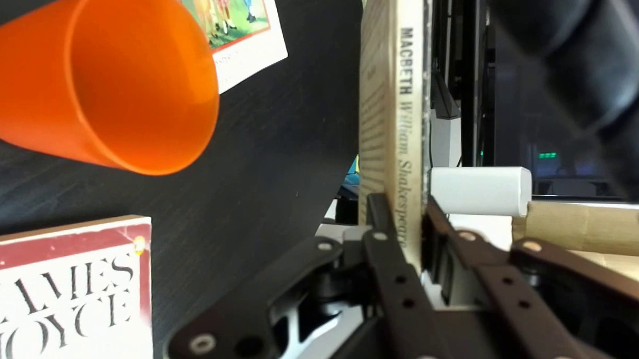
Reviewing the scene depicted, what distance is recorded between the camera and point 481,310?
0.315 feet

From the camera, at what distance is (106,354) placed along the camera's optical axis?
0.728ft

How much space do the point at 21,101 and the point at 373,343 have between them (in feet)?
0.503

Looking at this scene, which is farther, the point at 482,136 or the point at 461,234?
the point at 482,136

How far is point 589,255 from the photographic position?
543mm

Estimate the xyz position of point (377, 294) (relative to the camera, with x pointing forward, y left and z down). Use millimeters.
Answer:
(92, -14, 28)

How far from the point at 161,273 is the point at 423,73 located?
23.0 cm

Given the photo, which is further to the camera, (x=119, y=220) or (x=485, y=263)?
(x=119, y=220)

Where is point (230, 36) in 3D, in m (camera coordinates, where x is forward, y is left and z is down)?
(0.322, 0.073, -0.118)

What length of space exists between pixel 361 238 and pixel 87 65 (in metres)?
0.175

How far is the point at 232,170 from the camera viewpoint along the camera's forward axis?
34.5cm

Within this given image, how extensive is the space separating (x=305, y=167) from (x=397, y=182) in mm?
342

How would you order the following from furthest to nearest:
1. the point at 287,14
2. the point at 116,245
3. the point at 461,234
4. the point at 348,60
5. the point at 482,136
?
the point at 482,136 > the point at 348,60 > the point at 287,14 > the point at 116,245 > the point at 461,234

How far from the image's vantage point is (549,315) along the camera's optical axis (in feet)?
0.271

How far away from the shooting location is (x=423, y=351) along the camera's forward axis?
71mm

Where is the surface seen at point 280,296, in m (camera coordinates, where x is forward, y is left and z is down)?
(0.097, 0.010, 0.029)

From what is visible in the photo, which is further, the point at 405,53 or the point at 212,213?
the point at 212,213

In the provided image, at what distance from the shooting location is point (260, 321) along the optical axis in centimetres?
9.0

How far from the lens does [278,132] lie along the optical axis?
16.31 inches

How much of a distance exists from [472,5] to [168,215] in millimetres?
1030

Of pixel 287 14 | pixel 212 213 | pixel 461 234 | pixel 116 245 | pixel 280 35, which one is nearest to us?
pixel 461 234

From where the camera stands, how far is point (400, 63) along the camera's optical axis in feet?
0.430

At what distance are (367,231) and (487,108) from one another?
0.976 metres
